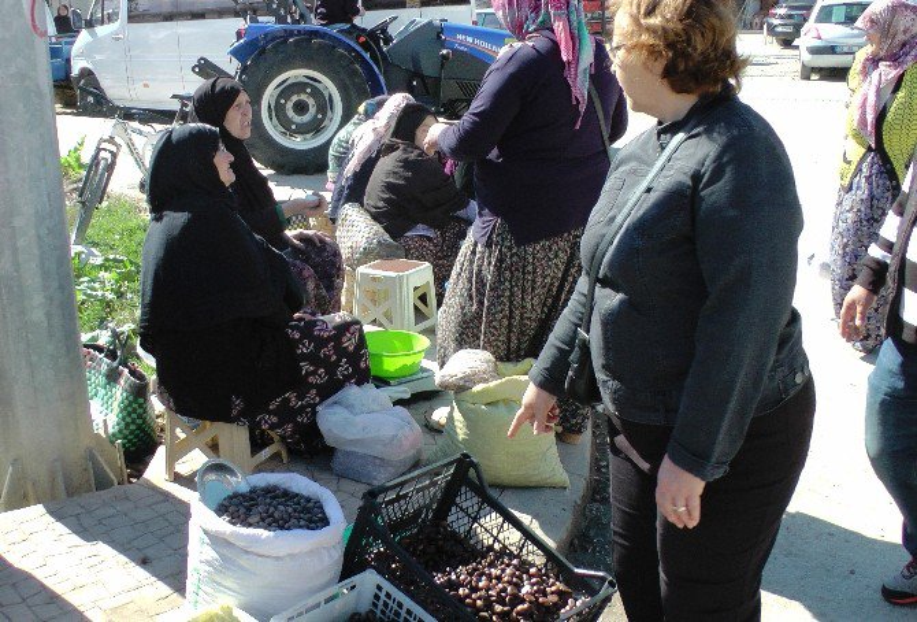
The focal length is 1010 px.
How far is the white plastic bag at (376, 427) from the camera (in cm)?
378.1
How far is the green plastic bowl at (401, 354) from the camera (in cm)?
455.9
